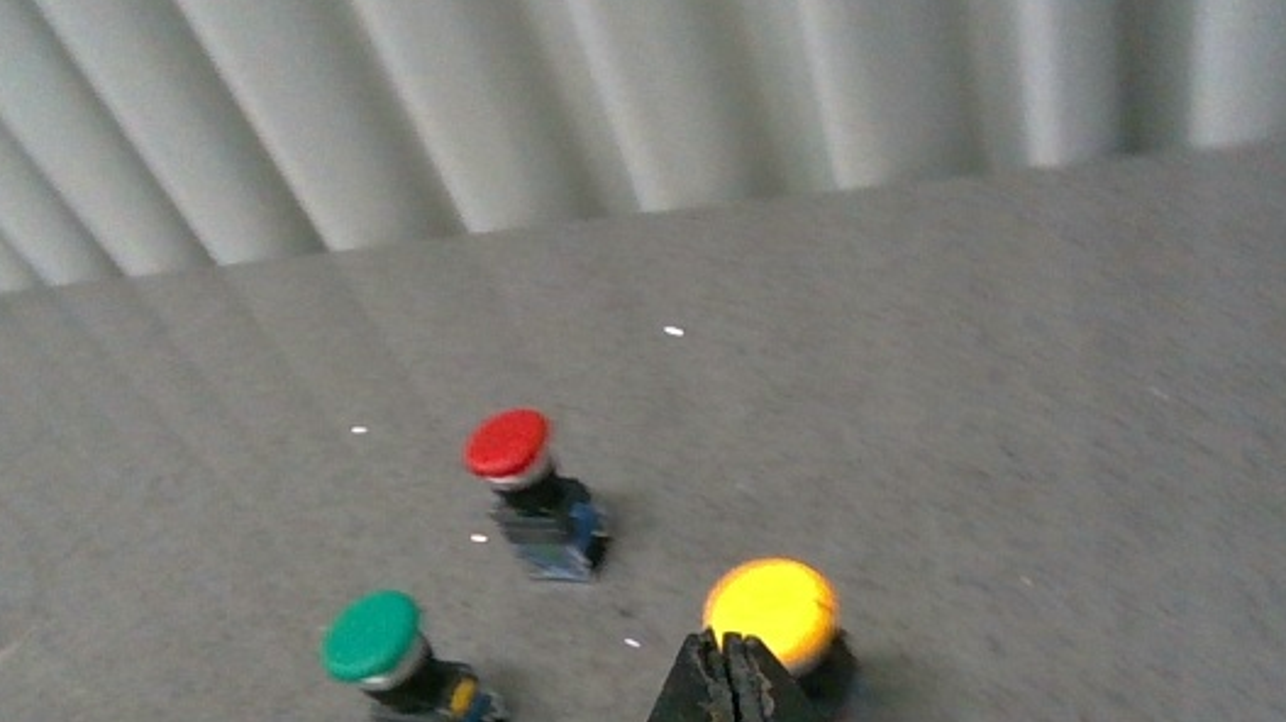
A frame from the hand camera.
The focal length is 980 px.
Query: Teleop here, how wide is the green button @ (372,635) so I can set the jaws, in centimeters? Just the number.
Result: 3.8
